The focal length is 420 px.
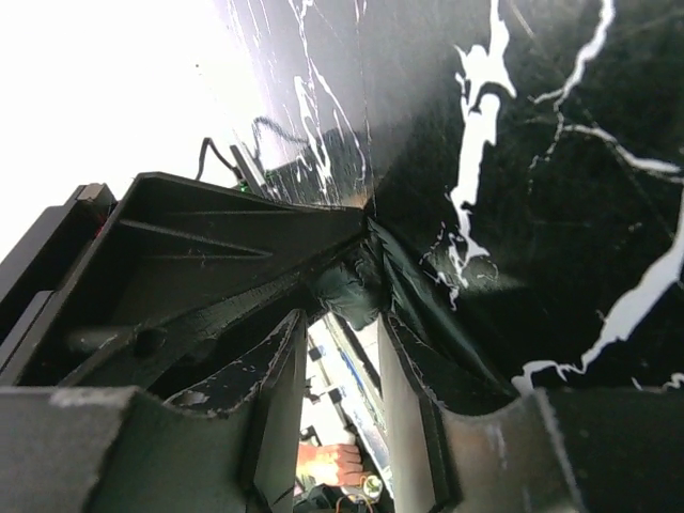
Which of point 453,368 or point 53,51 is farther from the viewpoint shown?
point 53,51

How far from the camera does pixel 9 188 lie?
2.183 ft

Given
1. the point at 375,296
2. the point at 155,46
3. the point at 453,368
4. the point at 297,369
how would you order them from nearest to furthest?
1. the point at 453,368
2. the point at 297,369
3. the point at 375,296
4. the point at 155,46

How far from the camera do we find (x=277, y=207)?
0.486 feet

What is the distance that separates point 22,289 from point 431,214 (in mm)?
113

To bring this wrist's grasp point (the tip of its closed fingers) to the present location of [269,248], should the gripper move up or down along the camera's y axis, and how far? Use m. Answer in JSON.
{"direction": "up", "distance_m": 0.024}

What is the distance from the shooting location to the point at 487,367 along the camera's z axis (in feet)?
0.355

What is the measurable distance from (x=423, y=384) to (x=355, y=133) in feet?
0.251

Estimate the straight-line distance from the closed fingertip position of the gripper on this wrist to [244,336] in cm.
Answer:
3.7

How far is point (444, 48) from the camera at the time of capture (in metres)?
0.068

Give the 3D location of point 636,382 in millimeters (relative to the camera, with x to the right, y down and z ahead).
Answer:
(42, 18, 61)

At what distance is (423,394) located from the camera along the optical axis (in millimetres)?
73

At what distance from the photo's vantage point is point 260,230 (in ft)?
0.472

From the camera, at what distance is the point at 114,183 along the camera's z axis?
74.4cm

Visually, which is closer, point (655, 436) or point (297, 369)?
point (655, 436)

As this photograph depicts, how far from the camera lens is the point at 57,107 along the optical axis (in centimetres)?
62.3

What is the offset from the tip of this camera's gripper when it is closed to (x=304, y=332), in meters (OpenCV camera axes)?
(-0.011, 0.003, -0.020)

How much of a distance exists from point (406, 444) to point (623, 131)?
59 mm

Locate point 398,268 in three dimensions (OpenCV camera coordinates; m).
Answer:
(0.018, 0.003, 0.142)

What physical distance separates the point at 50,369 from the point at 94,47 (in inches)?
25.90

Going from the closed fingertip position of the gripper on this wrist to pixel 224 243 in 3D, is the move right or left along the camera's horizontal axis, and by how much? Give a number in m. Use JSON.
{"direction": "left", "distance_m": 0.037}

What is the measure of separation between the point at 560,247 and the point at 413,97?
0.042m

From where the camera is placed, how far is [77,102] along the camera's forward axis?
63.0 cm

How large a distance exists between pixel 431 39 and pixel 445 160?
0.023 m

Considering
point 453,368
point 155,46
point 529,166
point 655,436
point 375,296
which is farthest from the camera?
point 155,46

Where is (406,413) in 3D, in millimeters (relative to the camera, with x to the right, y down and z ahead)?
(11, 27, 75)

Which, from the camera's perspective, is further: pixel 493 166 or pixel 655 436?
pixel 493 166
